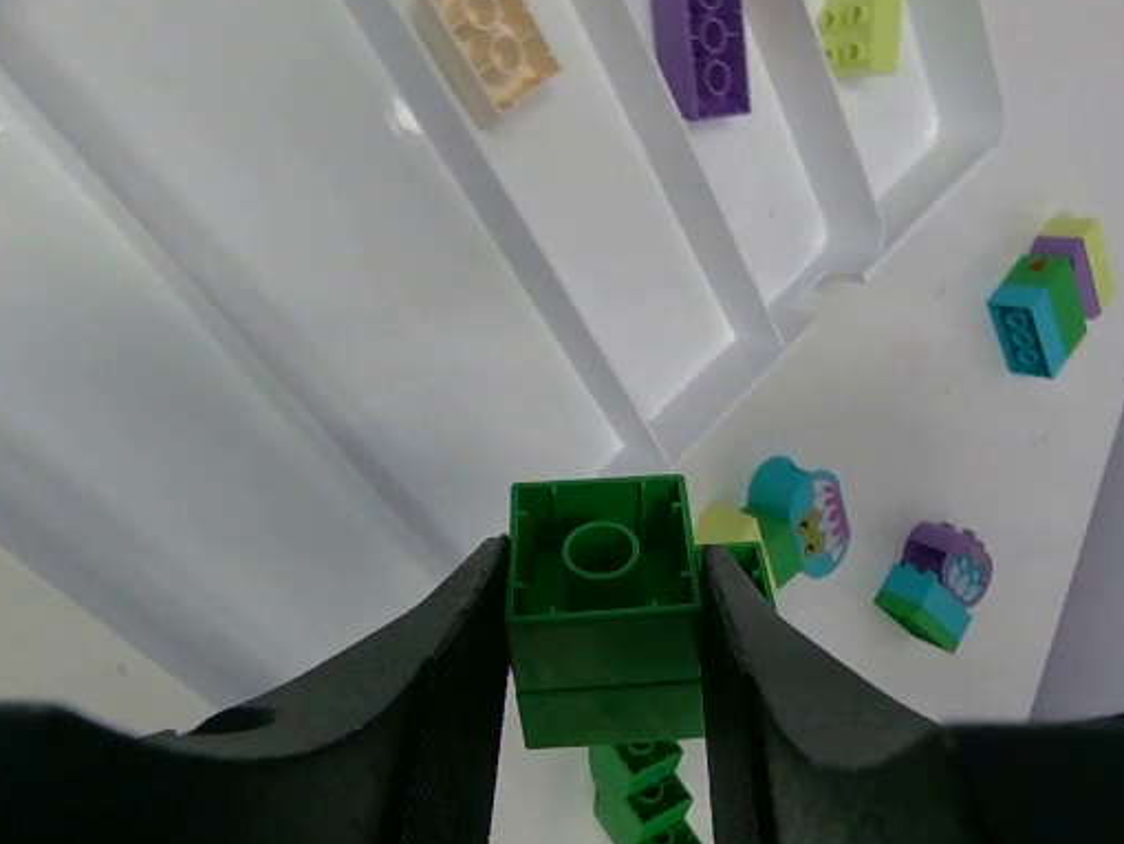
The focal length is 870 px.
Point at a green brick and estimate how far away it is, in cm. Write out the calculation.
Pixel: (604, 585)
Edges: (595, 481), (608, 686)
Size in the image = √((608 - 595)² + (686 - 481)²) = 205 px
True size ≈ 3.6 cm
Depth = focal length · true size / size in the image = 870 · 3.6 / 205 = 15.3 cm
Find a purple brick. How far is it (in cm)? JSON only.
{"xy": [697, 5], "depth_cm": 34.2}
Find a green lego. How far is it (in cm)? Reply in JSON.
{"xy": [858, 23], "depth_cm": 39.3}
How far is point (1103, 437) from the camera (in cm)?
69.5
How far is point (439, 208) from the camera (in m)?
0.319
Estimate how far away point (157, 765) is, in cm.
4.1
